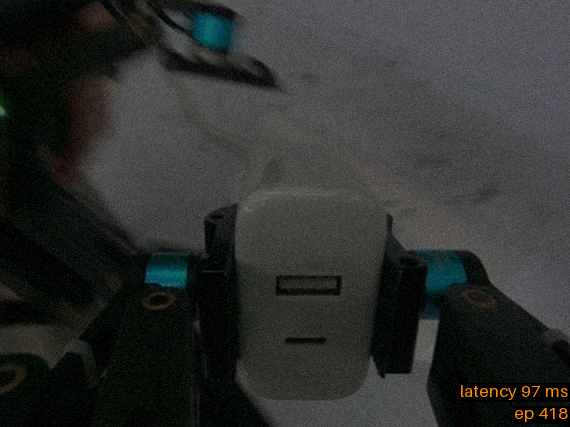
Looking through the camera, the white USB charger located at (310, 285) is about 8.3cm away.
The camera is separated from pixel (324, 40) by 34.4cm.
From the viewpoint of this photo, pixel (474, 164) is 26.4cm away.
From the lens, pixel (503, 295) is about 7.4cm away.
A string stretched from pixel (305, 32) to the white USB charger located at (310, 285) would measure 32.9cm.
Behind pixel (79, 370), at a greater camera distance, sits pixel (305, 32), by 29.6cm.
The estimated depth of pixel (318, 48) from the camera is 34.7cm.
